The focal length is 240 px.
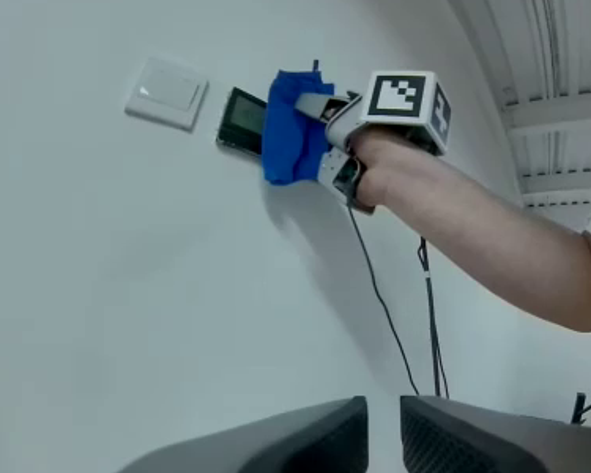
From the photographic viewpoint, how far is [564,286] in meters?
0.128

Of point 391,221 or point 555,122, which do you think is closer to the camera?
point 391,221

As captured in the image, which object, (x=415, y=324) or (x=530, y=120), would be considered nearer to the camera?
(x=415, y=324)

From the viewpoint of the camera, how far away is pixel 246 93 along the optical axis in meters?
0.350

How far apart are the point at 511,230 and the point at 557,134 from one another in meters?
3.236

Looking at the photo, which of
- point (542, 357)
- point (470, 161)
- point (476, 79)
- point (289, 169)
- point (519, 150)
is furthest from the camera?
point (519, 150)

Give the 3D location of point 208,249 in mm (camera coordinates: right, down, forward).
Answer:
(-106, 14, 302)

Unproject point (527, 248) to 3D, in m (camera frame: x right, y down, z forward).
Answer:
(0.209, 0.002, 0.151)

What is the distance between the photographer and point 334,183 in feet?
0.876

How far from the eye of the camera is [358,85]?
20.59 inches

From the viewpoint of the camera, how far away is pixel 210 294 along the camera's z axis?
0.291 metres

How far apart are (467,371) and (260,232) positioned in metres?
0.883

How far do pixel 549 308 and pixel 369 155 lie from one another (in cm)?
25.4

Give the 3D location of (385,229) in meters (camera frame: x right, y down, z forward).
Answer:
(0.183, -0.019, 0.471)

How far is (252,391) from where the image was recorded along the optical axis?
0.286m

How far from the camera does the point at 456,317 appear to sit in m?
0.617

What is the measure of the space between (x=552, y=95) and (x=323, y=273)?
2.754 m

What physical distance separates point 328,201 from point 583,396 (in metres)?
4.292

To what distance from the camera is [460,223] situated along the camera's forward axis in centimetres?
18.7

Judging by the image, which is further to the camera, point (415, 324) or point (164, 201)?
point (415, 324)

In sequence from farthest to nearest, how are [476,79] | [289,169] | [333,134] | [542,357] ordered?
[542,357], [476,79], [289,169], [333,134]

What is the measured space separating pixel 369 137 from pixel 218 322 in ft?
0.893

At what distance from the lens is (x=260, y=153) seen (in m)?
0.352
